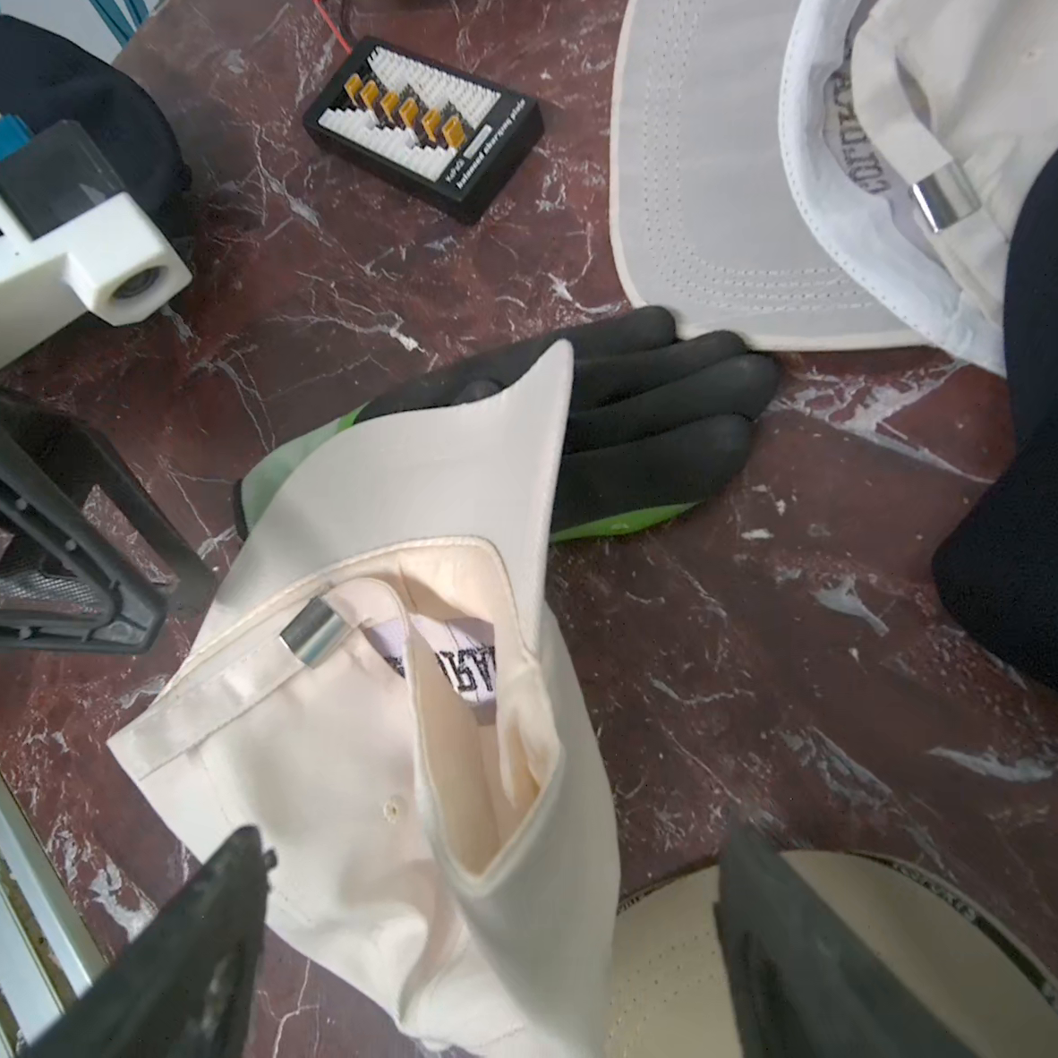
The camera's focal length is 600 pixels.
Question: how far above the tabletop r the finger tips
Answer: About 15 cm

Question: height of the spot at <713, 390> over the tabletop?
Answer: About 2 cm

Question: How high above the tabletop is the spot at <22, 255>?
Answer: About 15 cm

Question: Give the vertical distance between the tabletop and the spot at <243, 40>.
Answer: About 0 cm

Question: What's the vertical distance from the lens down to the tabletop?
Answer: About 25 cm

